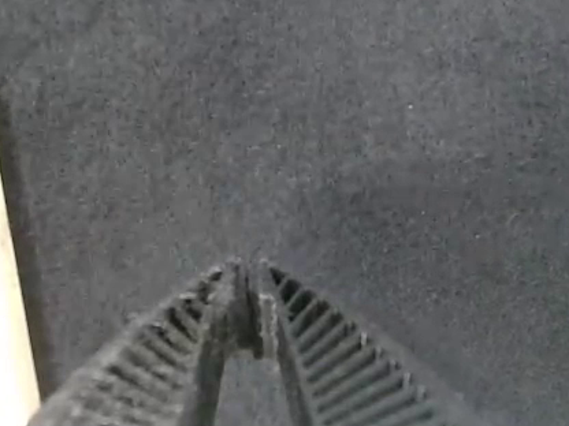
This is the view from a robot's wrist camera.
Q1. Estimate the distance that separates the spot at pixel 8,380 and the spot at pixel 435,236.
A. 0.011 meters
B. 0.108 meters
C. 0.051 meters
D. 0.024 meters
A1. B.

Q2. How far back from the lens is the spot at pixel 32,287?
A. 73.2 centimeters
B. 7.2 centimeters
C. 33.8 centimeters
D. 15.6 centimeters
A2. D.

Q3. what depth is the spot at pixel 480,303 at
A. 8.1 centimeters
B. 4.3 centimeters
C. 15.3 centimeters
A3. C.

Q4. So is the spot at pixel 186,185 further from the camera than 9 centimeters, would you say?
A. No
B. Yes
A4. B.

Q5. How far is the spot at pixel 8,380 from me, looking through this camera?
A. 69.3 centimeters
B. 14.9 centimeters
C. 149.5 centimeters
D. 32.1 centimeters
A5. B.

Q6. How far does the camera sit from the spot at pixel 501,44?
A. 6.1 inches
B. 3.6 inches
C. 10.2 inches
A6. A.

